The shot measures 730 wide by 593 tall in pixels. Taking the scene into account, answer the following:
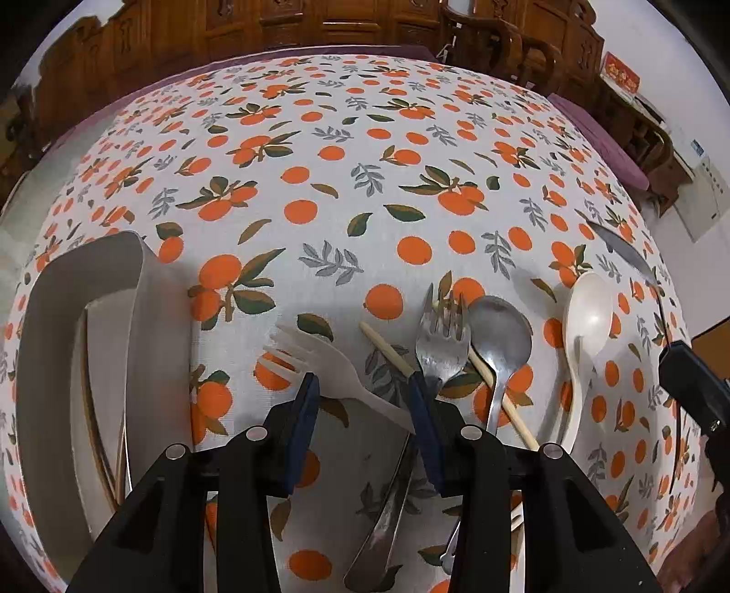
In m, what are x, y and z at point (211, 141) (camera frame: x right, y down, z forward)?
(-0.148, -0.163, 0.205)

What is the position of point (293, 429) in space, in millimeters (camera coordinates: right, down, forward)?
(-23, 38, 82)

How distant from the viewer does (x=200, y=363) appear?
0.426 feet

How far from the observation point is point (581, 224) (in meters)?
0.201

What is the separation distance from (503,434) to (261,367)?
132mm

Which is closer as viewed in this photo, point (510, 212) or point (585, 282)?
point (585, 282)

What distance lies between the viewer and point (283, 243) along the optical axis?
16.2 cm

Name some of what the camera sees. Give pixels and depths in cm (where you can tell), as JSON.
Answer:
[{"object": "white plastic fork", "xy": [319, 365], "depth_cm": 13.5}, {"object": "orange-print tablecloth", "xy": [365, 182], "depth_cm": 18.8}, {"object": "metal spoon", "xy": [499, 333], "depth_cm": 14.2}, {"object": "grey utensil holder", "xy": [45, 365]}, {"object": "chopstick", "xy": [388, 351], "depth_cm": 14.1}, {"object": "white ceramic spoon", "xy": [588, 310], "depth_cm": 14.1}]

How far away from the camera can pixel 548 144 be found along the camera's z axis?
26.0 centimetres

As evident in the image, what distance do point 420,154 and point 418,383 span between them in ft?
0.633

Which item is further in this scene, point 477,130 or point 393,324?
point 477,130

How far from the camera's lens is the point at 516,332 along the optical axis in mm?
144

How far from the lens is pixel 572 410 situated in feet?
0.411

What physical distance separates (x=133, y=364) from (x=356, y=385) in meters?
0.101

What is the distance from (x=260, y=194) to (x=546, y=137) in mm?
371

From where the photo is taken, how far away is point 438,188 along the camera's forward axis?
0.192m

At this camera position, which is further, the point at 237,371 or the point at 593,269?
the point at 593,269

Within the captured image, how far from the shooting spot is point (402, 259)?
0.164 m
